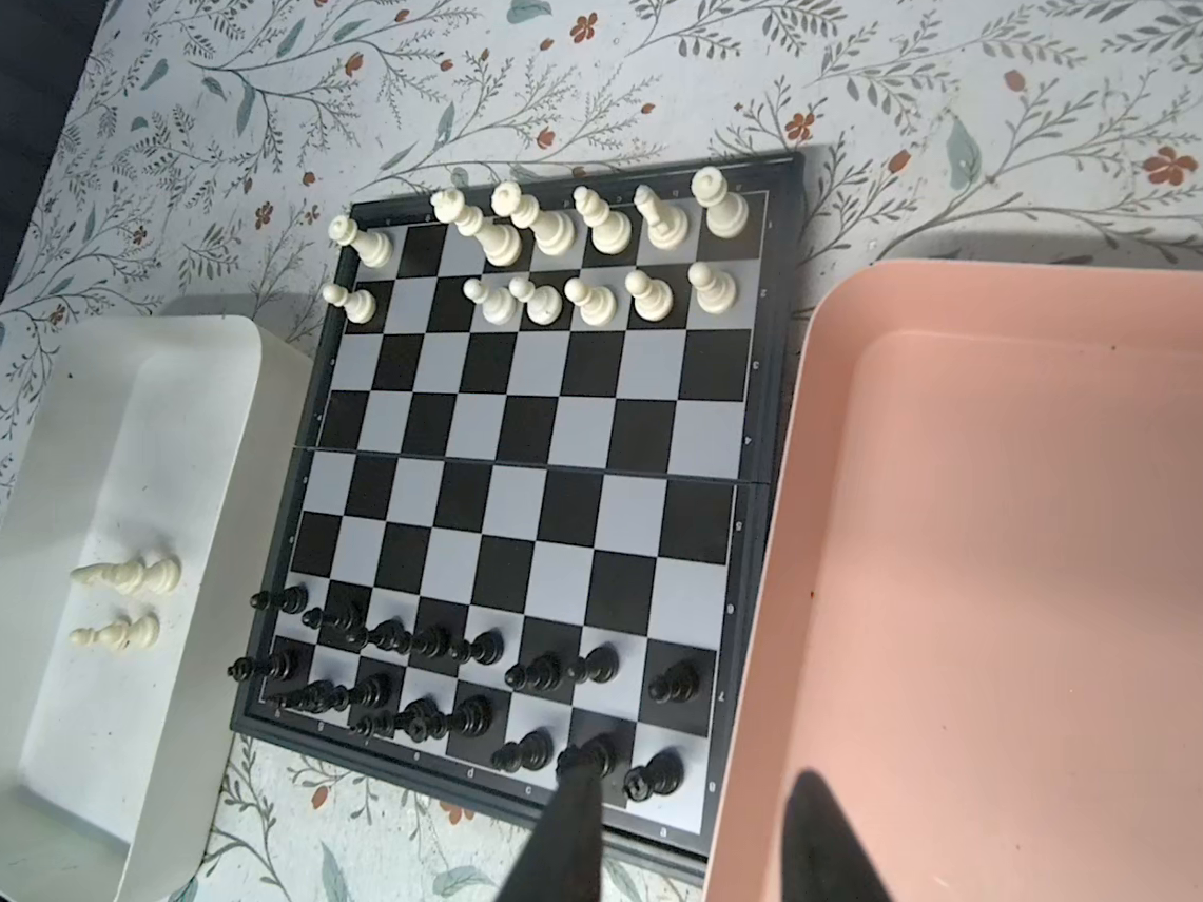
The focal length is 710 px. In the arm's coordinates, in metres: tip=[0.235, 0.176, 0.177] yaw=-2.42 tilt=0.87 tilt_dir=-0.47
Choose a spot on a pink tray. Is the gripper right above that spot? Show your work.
Pink tray: at (1197, 611)
Where the gripper would land: (879, 718)
Offset right in the image ≈ 0.096 m
Offset up in the image ≈ 0.030 m
Image right, in the arm's axes = (cos(yaw), sin(yaw)) = (cos(-2.42), sin(-2.42)) = (-0.751, -0.661)
Image up, in the arm's axes = (-sin(yaw), cos(yaw)) = (0.661, -0.751)
Move = offset right * image right + offset up * image up = 0.096 * (-0.751, -0.661) + 0.030 * (0.661, -0.751) = (-0.052, -0.086) m
New position = tip + move = (0.235, 0.176) + (-0.052, -0.086) = (0.183, 0.090) m
Length of the move = sqrt((-0.052)^2 + (-0.086)^2) = 0.100 m
Lined up (within 0.02 m)? 0.100 >= 0.02, so no
